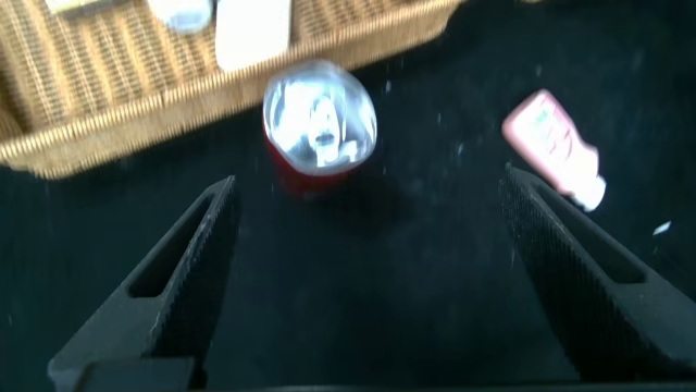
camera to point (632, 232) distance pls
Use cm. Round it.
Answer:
about 35 cm
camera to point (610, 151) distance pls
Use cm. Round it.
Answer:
about 36 cm
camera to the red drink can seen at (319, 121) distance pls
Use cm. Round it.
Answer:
about 17 cm
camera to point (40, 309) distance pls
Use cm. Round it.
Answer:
about 28 cm
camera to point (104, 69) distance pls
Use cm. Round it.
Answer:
about 29 cm
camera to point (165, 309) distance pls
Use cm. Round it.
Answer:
about 7 cm
